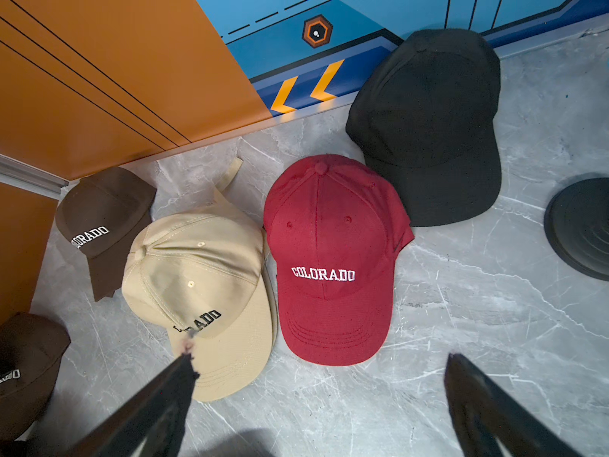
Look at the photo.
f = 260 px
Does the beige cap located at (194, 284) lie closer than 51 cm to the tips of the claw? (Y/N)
Y
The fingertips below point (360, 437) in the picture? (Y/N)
N.
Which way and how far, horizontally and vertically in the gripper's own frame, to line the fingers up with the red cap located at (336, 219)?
The alignment correction needed for the red cap located at (336, 219) in the tool frame is 1.7 cm right and 3.6 cm down.
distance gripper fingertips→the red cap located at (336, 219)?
Measured from the fingertips, the red cap located at (336, 219) is 19.7 cm away.
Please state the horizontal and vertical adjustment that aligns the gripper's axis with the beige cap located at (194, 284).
In the gripper's frame, pointing the fingers straight at the beige cap located at (194, 284) calls for a shift of 16.7 cm left and 13.0 cm down.
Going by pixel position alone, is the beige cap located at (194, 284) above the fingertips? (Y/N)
Y.
